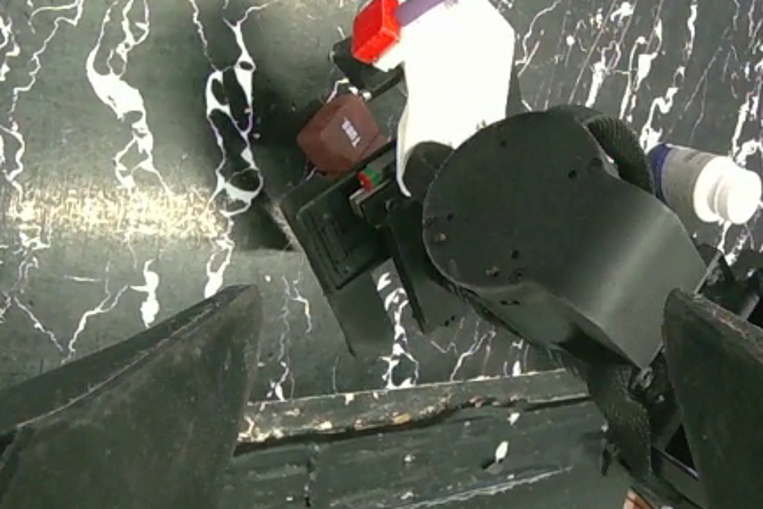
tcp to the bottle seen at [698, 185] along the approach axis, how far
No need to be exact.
26 centimetres

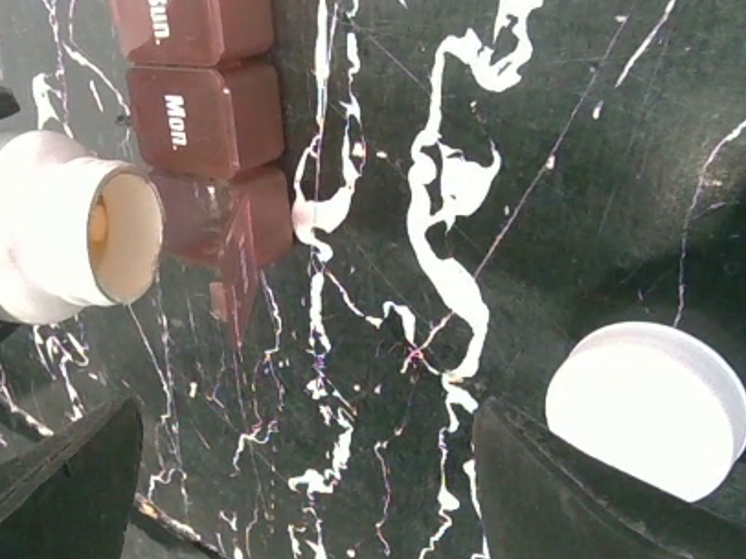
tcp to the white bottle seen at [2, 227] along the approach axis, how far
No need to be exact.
4 centimetres

